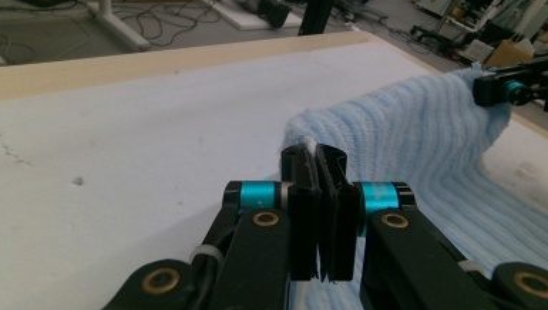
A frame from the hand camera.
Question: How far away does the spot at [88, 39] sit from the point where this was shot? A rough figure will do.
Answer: 1536 mm

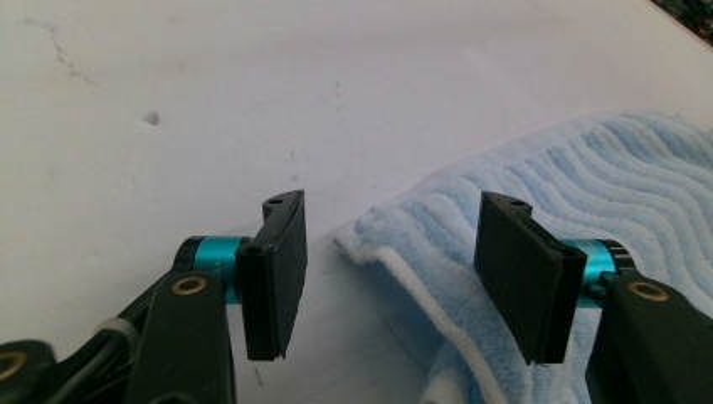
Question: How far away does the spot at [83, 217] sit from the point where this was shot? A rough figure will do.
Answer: 114 mm

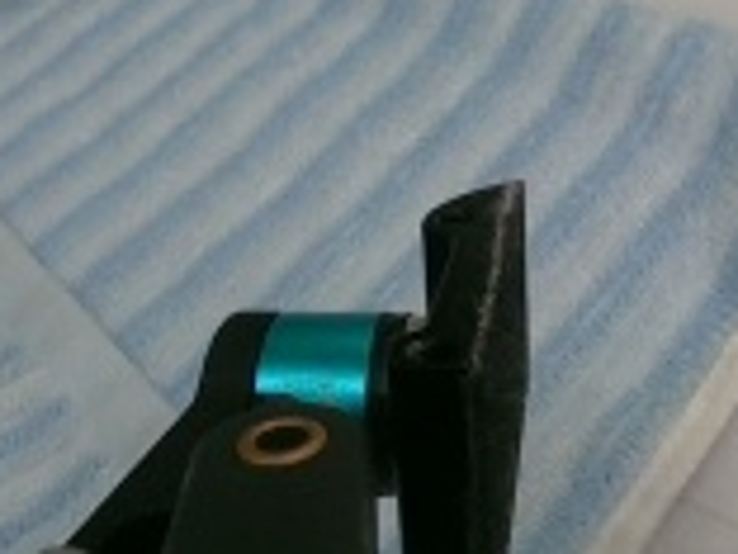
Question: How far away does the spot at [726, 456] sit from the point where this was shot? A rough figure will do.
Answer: 163 mm

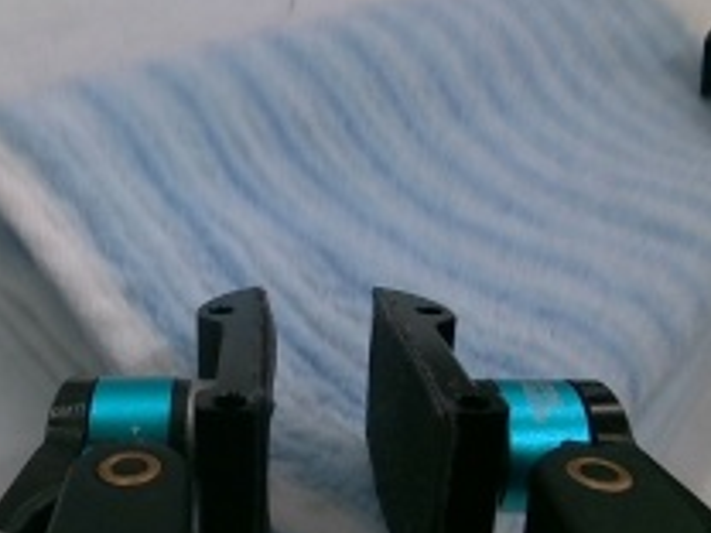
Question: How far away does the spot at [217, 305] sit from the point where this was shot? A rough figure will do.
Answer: 96 mm

